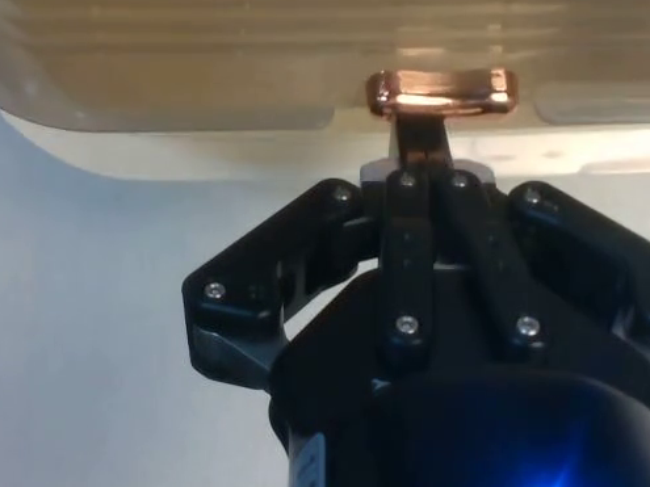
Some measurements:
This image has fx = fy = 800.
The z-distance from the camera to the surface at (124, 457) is 52.2 cm.
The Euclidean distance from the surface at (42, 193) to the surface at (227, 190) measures 11.2 cm.
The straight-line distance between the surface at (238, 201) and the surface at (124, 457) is 18.9 cm.
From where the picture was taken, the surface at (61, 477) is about 52.5 cm away.
